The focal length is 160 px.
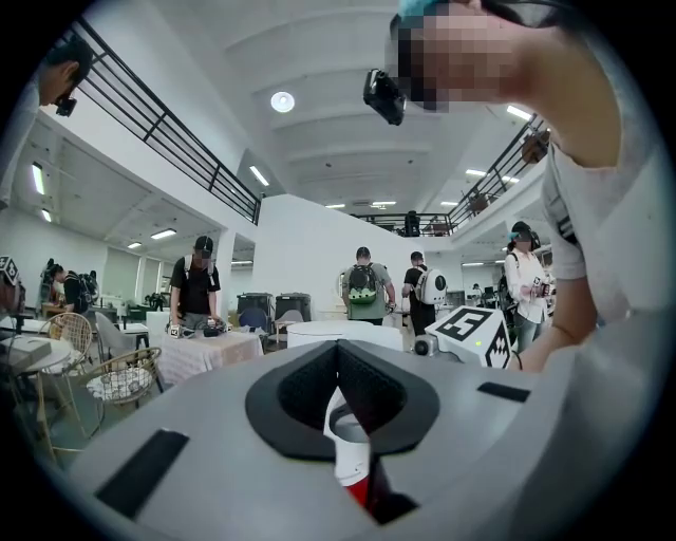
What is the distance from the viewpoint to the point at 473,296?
164.64 inches

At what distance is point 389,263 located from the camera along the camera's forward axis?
105.60 inches

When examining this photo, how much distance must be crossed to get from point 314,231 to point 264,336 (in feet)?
6.252

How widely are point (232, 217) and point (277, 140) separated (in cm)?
232.6

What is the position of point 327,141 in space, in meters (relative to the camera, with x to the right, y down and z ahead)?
(-0.202, -3.036, 3.198)

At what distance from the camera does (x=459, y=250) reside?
3.896 m

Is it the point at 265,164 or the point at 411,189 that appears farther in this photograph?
the point at 411,189

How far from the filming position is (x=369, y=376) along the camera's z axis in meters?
0.071

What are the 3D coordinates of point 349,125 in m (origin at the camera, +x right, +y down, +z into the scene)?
(0.277, -3.152, 2.798)

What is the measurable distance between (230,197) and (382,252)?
115.38 inches

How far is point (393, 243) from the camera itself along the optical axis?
2764 millimetres

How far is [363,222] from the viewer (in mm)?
2836

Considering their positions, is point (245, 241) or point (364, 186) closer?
point (245, 241)

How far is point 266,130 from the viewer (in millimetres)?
2720

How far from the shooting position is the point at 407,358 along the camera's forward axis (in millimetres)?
74

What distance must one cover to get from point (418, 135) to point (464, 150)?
126.0 cm
